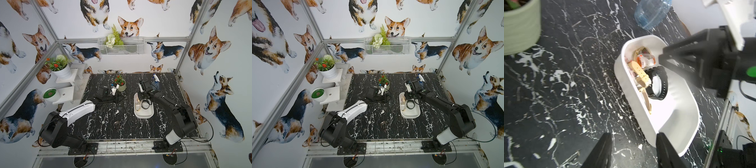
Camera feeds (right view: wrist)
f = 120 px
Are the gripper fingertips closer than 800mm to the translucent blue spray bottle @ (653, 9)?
yes
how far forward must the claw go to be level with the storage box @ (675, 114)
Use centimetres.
About 18.8cm, forward only.
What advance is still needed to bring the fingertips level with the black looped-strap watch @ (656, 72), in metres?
0.206m more.
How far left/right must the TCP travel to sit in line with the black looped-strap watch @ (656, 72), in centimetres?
Best guess: 5.5cm right.
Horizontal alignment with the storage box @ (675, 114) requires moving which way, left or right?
For the storage box @ (675, 114), it's right.
